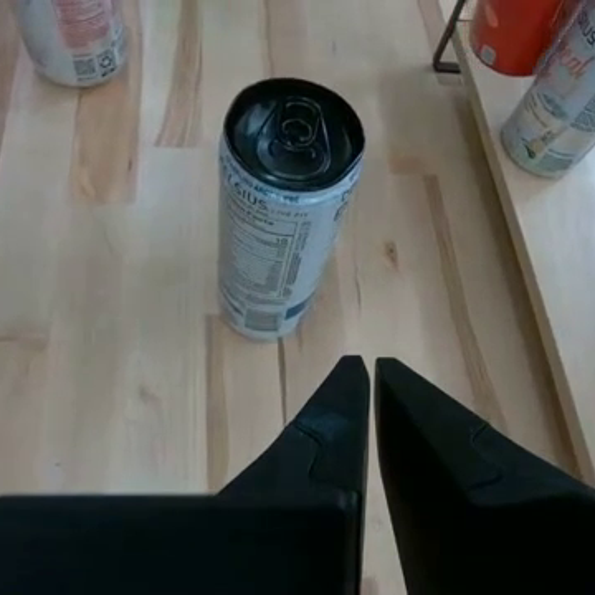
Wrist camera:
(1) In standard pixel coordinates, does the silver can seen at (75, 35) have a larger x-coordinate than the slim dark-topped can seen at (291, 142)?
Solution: no
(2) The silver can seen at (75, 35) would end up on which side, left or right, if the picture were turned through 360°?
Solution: left
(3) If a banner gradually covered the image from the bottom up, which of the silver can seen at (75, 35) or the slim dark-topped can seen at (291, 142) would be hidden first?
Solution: the slim dark-topped can
